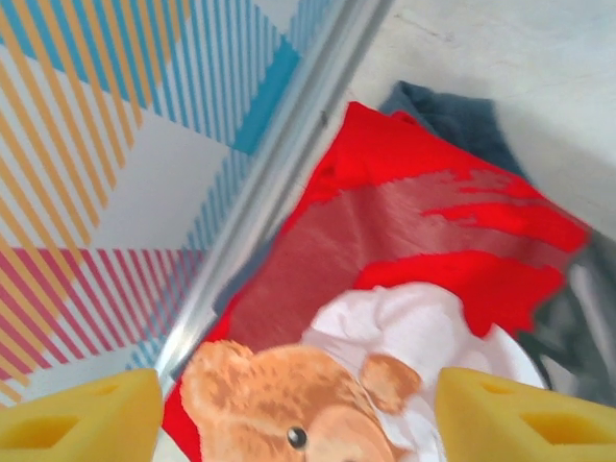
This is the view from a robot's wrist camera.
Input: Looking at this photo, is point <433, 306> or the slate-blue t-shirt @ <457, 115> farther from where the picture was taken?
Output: The slate-blue t-shirt @ <457, 115>.
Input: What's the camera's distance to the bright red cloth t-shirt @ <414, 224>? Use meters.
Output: 0.181 meters.
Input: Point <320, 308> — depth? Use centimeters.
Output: 20.1 centimeters.
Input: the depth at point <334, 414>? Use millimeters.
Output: 190 millimeters.
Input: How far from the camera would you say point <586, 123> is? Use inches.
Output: 8.3 inches.
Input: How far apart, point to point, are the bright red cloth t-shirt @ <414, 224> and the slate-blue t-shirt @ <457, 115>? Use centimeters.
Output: 7.7 centimeters.
